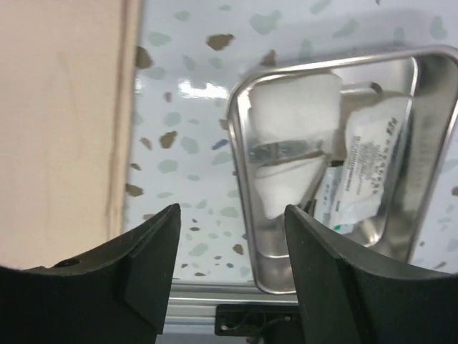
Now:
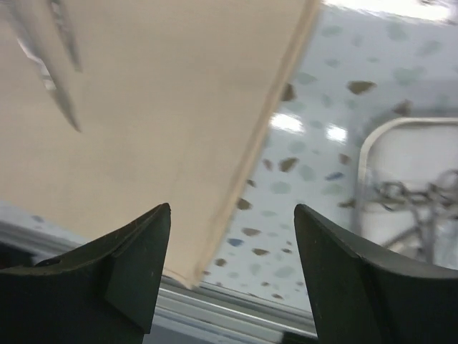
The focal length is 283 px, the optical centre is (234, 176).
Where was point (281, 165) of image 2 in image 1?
[161, 142]
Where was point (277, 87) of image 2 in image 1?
[127, 53]
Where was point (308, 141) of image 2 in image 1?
[182, 111]
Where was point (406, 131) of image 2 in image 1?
[278, 85]
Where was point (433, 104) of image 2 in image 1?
[298, 51]
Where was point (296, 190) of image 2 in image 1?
[184, 165]
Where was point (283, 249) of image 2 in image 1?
[191, 228]
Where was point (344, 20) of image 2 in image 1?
out of view
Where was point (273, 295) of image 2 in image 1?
[195, 274]
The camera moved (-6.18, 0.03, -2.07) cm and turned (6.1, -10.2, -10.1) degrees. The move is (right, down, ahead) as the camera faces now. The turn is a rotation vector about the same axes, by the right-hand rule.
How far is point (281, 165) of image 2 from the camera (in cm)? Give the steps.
In image 1: (161, 142)
Lens distortion: small
With the camera's turn undone = (161, 142) rotated by (-6.1, 10.2, 10.1) degrees = (217, 165)
Parallax in x = 217 - 281 = -64 px
Pixels from centre = 217 - 234 = -17 px
Depth = (focal length * move right - pixels from centre * move ahead) / parallax = (283 * (-6.18) - (-17) * (-2.07)) / (-64) = (-1748.94 - 35.19) / (-64) = -1784.13 / (-64) = 27.9 cm
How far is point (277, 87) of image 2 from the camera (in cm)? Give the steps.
In image 1: (127, 53)
Lens distortion: small
With the camera's turn undone = (127, 53) rotated by (-6.1, 10.2, 10.1) degrees = (203, 81)
Parallax in x = 203 - 277 = -74 px
Pixels from centre = 203 - 234 = -31 px
Depth = (focal length * move right - pixels from centre * move ahead) / parallax = (283 * (-6.18) - (-31) * (-2.07)) / (-74) = (-1748.94 - 64.17) / (-74) = -1813.11 / (-74) = 24.5 cm
